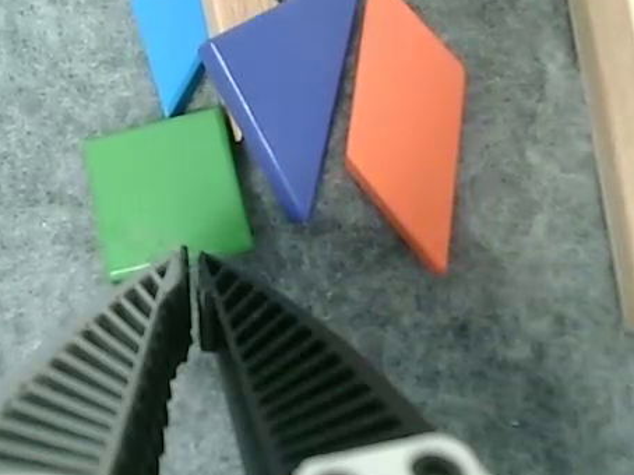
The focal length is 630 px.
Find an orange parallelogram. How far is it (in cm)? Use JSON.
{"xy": [408, 116], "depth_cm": 14.4}
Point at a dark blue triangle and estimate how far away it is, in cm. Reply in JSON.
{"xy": [291, 84], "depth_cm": 14.4}
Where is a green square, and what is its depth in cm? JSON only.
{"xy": [165, 187], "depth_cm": 14.1}
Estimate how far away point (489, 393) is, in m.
0.140
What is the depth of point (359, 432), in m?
0.082
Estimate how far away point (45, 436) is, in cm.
8.2
